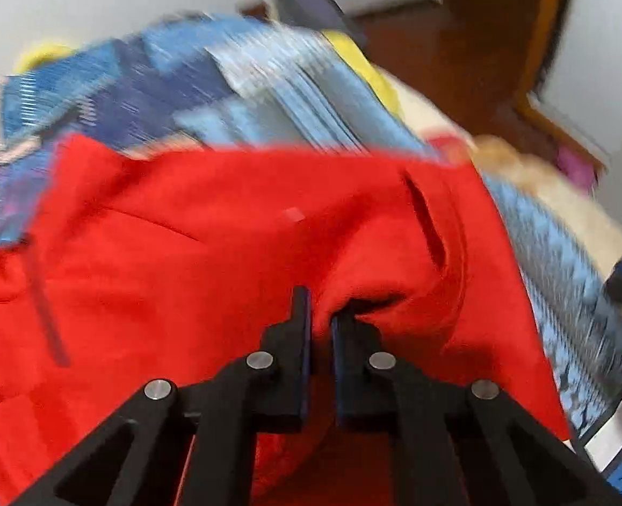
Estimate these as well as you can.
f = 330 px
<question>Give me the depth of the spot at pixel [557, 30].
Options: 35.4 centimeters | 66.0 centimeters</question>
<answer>66.0 centimeters</answer>
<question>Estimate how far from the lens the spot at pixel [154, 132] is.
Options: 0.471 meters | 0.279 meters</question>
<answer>0.279 meters</answer>
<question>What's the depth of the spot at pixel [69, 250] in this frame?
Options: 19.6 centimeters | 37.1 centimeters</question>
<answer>19.6 centimeters</answer>
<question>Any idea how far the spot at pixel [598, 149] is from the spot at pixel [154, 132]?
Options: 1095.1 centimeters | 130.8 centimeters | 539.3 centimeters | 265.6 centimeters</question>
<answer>130.8 centimeters</answer>
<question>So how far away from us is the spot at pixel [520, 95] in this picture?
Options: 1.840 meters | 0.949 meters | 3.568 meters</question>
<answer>0.949 meters</answer>
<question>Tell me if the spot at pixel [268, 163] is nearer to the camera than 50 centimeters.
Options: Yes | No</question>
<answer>Yes</answer>
